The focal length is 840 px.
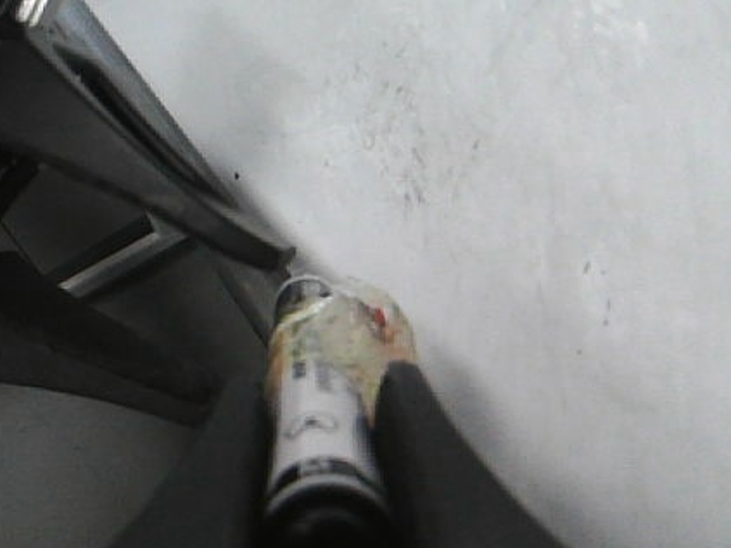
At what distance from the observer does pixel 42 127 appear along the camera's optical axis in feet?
0.53

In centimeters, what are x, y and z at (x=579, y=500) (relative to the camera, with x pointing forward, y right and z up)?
(21.2, 5.1, -5.3)

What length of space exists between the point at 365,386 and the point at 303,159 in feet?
0.54

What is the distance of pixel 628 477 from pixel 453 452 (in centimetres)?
12.9

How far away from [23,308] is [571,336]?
0.13 m

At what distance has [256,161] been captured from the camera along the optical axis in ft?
0.96

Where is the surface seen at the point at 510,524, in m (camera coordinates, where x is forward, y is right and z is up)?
(0.077, 0.012, -0.022)

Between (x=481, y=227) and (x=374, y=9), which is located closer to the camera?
(x=481, y=227)

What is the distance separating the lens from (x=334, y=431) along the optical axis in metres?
0.09

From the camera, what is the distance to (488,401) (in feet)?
0.75

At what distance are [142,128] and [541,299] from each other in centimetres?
10.6

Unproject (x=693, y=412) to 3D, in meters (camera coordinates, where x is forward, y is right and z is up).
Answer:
(0.192, 0.071, -0.029)

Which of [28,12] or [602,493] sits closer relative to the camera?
[28,12]

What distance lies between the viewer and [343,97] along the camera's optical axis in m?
0.26

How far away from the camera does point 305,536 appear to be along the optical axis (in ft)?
0.26

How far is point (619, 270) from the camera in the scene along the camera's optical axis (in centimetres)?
20.2

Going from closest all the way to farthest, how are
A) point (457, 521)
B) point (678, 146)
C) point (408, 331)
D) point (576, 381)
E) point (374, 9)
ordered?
point (457, 521) < point (408, 331) < point (678, 146) < point (576, 381) < point (374, 9)

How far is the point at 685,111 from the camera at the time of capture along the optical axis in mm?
189

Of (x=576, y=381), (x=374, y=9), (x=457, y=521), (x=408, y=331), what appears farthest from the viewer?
(x=374, y=9)

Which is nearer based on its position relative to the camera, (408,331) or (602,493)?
(408,331)

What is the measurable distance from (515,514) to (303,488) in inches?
0.78

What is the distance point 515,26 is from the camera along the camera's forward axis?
0.712 ft

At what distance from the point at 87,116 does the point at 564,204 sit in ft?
0.38
